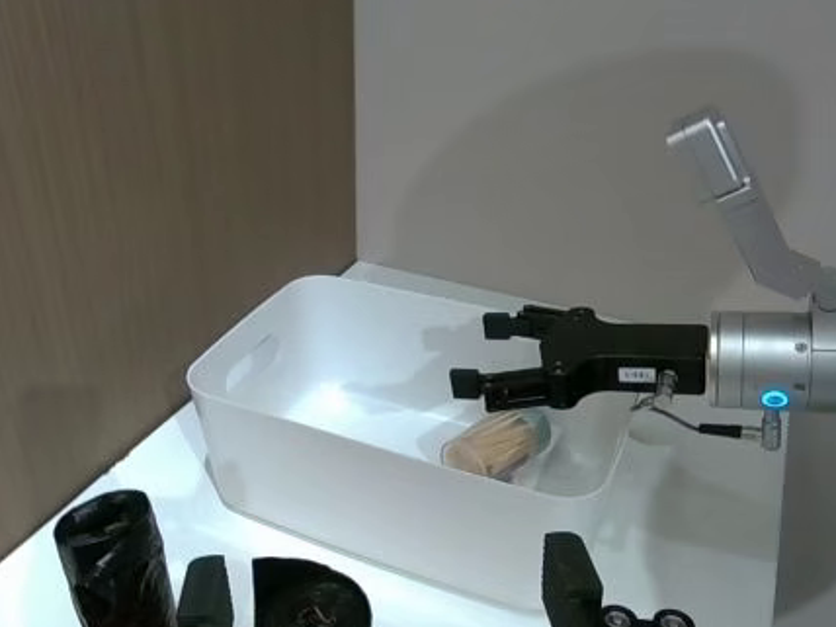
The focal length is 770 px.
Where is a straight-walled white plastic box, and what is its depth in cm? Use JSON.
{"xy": [327, 411], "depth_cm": 69.7}
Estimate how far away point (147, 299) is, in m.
0.636
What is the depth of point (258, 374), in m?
0.651
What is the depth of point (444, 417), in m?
0.685
